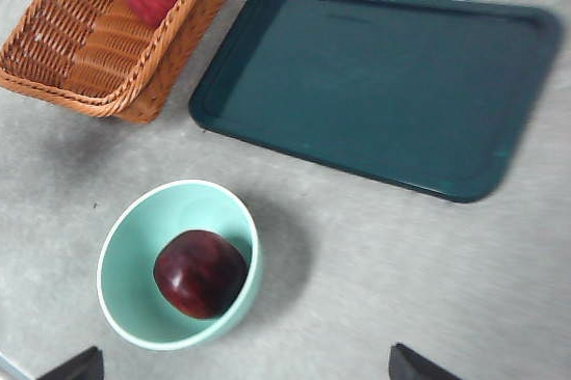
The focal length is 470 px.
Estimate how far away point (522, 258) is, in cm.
29.2
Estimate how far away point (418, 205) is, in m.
0.327
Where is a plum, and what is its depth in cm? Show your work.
Pixel: (201, 273)
Edges: (173, 305), (227, 241)
Span in pixels = √((227 − 173)² + (305 − 241)²) = 84 px
Actual span ≈ 5.7 cm
Distance from the camera = focal length × actual span ÷ span in pixels = 470 × 5.7 ÷ 84 = 31.9 cm
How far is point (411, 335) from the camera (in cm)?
29.8
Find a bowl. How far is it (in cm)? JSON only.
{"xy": [128, 270], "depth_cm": 34.7}
